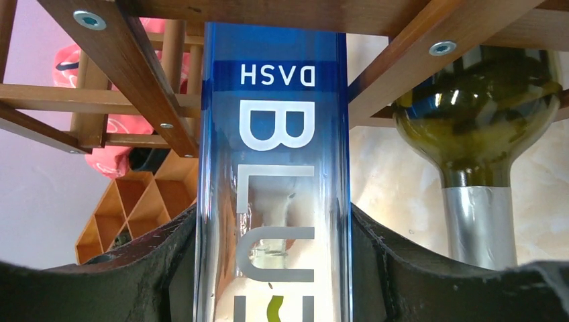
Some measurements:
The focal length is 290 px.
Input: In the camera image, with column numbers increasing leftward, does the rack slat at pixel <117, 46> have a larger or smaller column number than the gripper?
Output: larger
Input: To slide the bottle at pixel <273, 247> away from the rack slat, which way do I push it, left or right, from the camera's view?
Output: right
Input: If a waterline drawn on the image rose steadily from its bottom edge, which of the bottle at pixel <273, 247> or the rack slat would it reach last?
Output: the rack slat
